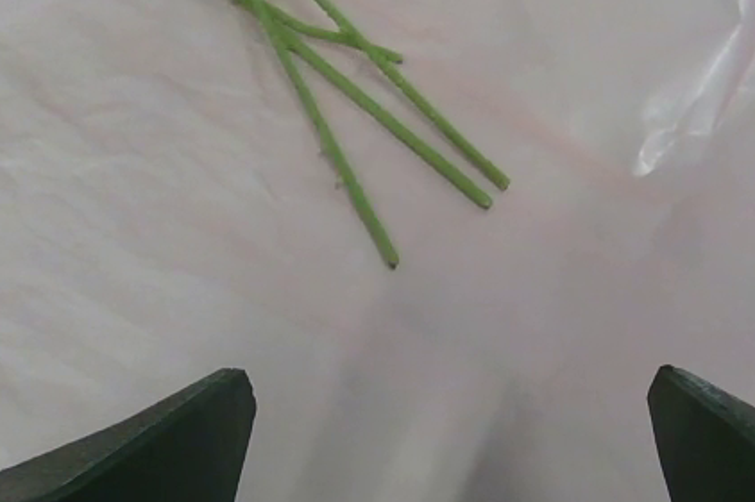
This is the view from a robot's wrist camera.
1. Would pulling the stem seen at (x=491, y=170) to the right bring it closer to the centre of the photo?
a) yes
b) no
b)
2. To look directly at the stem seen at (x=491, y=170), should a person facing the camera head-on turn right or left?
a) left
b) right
a)
